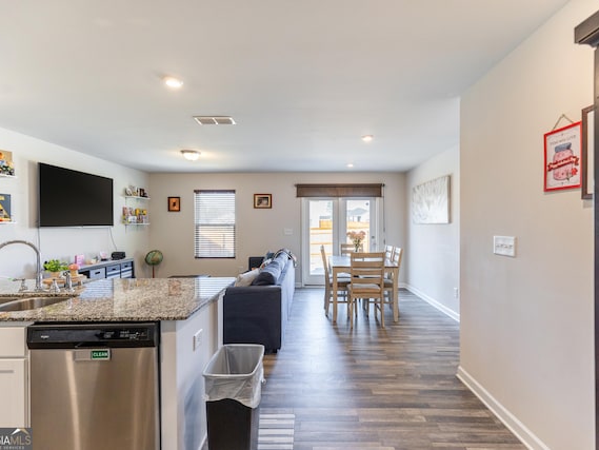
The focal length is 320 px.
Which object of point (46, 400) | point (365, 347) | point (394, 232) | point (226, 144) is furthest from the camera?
point (394, 232)

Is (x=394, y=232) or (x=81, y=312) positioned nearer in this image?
(x=81, y=312)

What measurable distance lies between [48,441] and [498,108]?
3.19 meters

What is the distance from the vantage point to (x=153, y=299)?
73.1 inches

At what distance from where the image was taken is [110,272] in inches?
194

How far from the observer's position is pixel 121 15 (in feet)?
5.39

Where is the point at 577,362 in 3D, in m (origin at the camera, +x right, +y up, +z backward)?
(1.36, -0.67, -1.55)

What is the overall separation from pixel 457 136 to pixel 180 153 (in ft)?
12.5

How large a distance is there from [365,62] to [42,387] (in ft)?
8.33

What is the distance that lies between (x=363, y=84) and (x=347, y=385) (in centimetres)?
242

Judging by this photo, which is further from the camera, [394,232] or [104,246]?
[394,232]

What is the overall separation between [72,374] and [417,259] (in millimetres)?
5423

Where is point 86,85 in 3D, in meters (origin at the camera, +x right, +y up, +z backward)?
(-1.63, 1.07, -2.47)

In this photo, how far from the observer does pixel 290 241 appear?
6.56 metres

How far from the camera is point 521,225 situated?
1936mm

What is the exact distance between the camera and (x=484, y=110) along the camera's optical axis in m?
2.31

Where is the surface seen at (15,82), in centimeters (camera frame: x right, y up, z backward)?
(-213, 106, -241)

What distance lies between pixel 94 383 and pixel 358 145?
3757 mm

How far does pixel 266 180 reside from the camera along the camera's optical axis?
6556mm

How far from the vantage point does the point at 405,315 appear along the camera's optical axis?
4566mm

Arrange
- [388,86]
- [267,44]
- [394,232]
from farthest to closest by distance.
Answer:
[394,232] > [388,86] > [267,44]

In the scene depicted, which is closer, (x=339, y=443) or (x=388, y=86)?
(x=339, y=443)

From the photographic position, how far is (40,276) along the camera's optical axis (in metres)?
2.16
